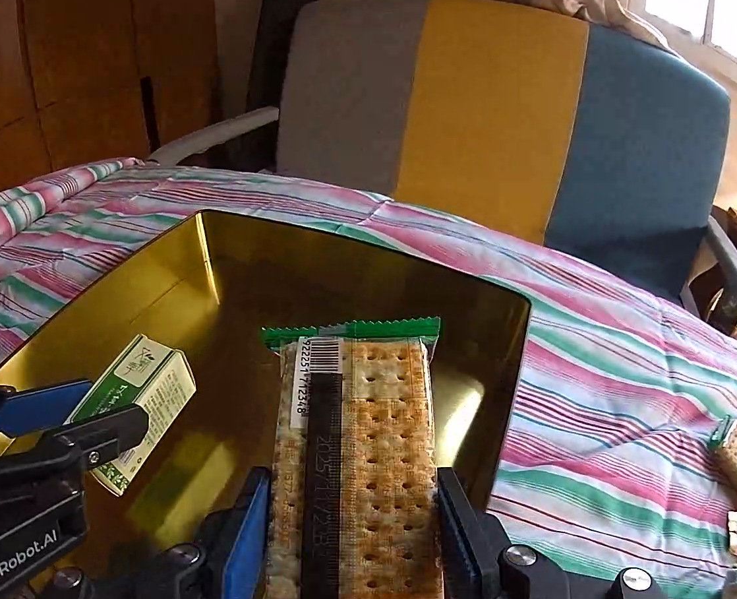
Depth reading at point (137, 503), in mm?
169 millimeters

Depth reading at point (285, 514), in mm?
94 millimeters

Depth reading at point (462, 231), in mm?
416 millimeters

